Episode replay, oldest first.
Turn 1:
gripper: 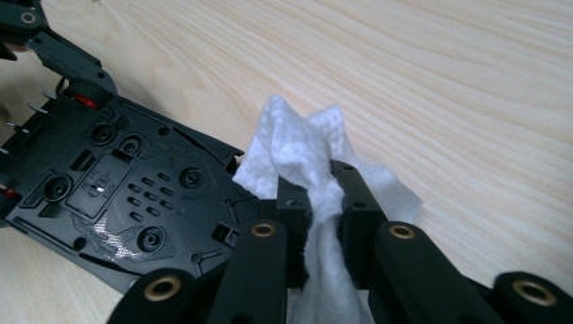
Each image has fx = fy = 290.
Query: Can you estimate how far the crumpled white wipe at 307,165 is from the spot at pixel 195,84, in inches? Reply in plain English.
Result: About 5.3 inches apart.
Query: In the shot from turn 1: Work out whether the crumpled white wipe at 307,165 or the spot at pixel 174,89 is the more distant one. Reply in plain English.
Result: It's the spot at pixel 174,89.
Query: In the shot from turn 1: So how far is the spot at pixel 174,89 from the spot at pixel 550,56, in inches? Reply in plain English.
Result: Just about 8.8 inches.
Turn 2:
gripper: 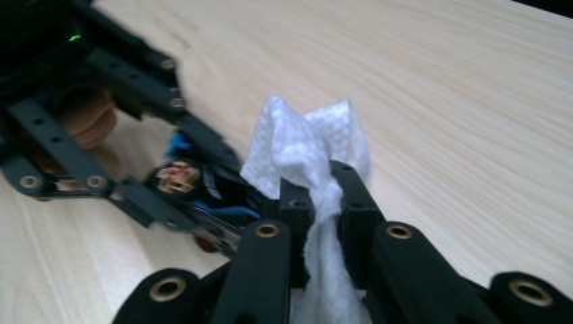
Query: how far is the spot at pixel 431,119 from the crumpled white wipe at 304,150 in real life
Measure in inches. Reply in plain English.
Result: Estimated: 7.4 inches.
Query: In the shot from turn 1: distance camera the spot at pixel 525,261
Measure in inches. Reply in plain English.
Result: About 4.5 inches from the camera.
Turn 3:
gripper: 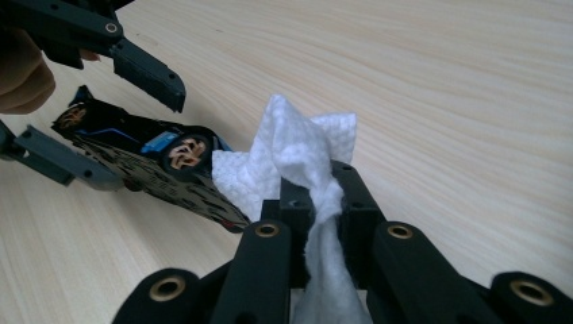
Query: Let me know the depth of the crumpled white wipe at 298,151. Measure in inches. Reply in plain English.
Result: Estimated at 3.4 inches.
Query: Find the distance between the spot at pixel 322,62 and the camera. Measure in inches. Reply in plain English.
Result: 10.1 inches.
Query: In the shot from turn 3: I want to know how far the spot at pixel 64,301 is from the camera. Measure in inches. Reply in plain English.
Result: About 6.6 inches.
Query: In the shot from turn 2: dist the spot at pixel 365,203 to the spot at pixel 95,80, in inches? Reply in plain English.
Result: Straight line: 5.7 inches.
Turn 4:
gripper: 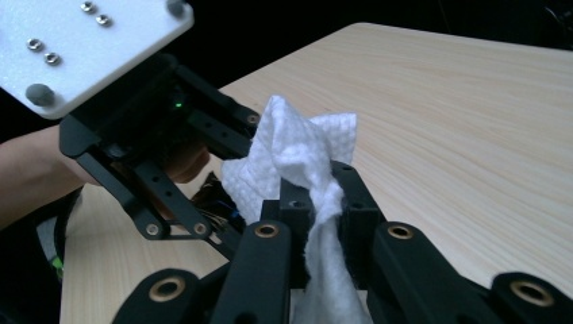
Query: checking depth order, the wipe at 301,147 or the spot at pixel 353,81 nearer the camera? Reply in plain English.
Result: Going with the wipe at 301,147.
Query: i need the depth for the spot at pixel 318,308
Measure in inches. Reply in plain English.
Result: I'd estimate 2.9 inches.
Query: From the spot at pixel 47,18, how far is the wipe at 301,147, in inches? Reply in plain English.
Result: Somewhere around 4.0 inches.
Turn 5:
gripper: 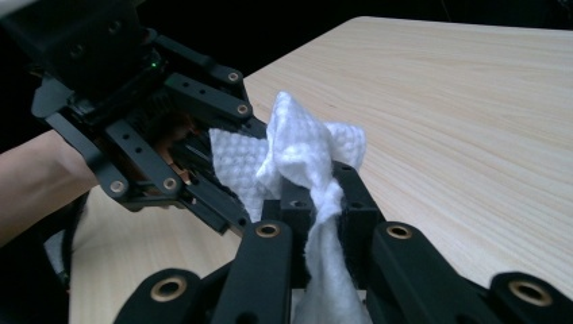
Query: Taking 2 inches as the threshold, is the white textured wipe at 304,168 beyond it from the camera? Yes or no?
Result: yes
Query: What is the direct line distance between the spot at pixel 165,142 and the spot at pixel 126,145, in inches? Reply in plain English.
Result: Looks like 1.6 inches.
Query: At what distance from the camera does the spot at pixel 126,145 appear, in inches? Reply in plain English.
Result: 5.2 inches from the camera.
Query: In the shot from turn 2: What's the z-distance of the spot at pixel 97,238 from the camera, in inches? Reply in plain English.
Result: The spot at pixel 97,238 sits about 7.2 inches away.
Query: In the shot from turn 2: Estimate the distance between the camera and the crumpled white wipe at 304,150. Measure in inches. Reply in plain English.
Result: Looks like 3.4 inches.
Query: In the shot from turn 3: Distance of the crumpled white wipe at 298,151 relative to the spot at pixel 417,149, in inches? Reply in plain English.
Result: It's about 4.9 inches.
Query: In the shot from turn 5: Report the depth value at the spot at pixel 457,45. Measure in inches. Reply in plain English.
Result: Close to 15.7 inches.
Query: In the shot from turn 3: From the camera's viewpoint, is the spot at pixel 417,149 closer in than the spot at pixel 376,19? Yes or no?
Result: yes
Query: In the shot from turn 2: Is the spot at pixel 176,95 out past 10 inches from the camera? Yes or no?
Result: no
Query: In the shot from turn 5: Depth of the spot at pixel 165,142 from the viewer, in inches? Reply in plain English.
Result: Estimated at 6.9 inches.
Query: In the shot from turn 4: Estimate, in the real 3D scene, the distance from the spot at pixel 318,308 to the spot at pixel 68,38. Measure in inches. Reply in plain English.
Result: 4.8 inches
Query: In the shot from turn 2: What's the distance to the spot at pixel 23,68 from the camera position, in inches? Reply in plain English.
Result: It's roughly 4.9 inches from the lens.
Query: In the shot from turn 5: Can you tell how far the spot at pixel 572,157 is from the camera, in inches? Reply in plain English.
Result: 8.8 inches, roughly.
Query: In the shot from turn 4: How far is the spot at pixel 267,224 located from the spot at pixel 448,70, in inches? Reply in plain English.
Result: Close to 16.0 inches.
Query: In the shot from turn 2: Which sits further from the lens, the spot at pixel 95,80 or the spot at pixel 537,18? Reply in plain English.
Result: It would be the spot at pixel 537,18.
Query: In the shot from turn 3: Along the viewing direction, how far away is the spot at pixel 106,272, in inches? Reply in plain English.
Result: I'd say 6.8 inches.
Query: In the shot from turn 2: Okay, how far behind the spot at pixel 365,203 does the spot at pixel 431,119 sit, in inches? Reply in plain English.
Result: It's 6.2 inches deeper.
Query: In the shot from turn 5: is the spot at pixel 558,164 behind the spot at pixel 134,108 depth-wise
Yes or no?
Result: yes
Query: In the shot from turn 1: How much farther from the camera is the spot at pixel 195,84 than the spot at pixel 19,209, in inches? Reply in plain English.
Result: Roughly 3.2 inches farther from the camera.
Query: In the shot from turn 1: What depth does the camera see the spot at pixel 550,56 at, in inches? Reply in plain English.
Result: The camera is 6.5 inches from the spot at pixel 550,56.
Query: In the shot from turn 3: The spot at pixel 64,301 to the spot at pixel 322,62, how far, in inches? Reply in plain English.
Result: They're about 9.8 inches apart.
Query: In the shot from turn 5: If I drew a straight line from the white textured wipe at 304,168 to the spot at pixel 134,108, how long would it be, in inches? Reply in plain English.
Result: Around 4.1 inches, point to point.
